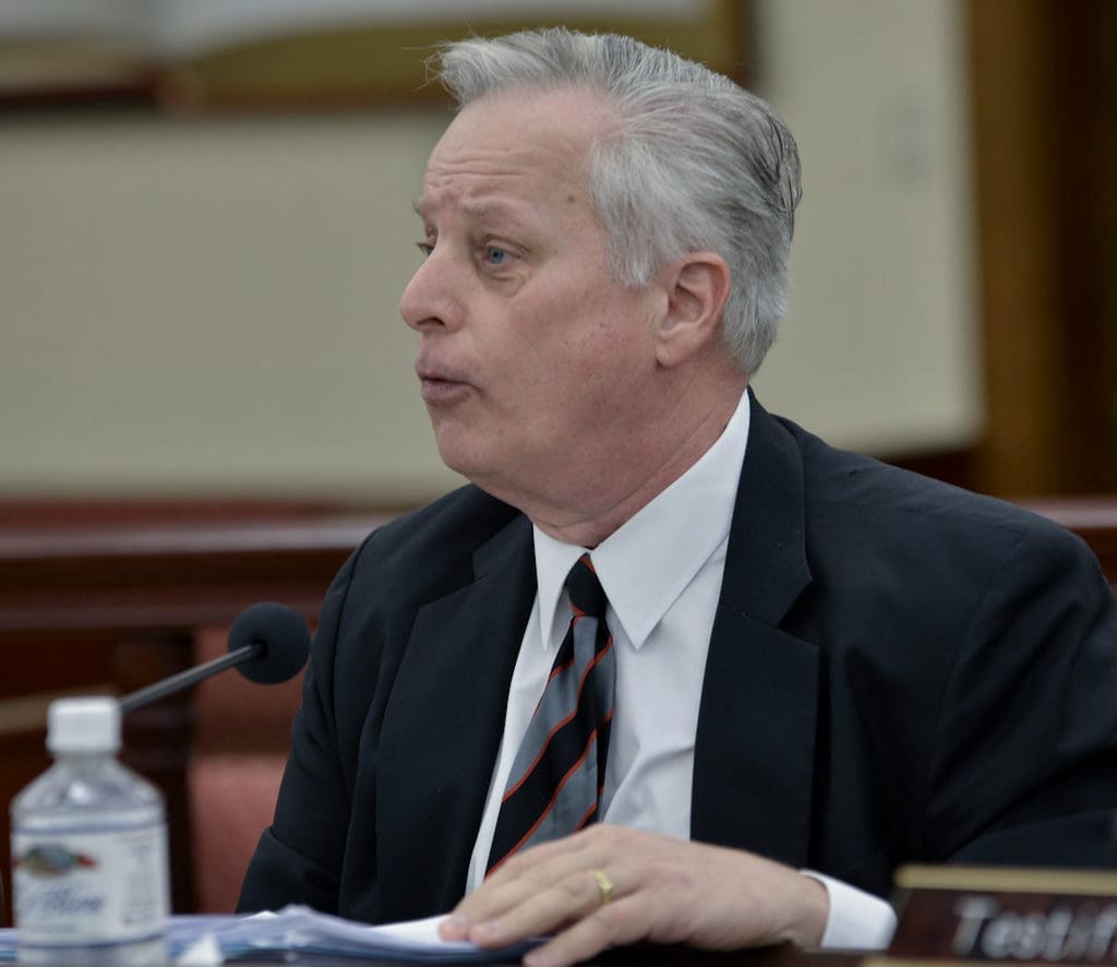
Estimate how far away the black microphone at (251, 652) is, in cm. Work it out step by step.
Edges: (118, 699), (308, 659)
Physical size across the view ≈ 10.5 cm
Size in the image = √((308 - 118)² + (699 - 659)²) = 194 px
Focal length ≈ 6910 px
Distance = focal length · physical size / size in the image = 6910 · 10.5 / 194 = 374.0 cm
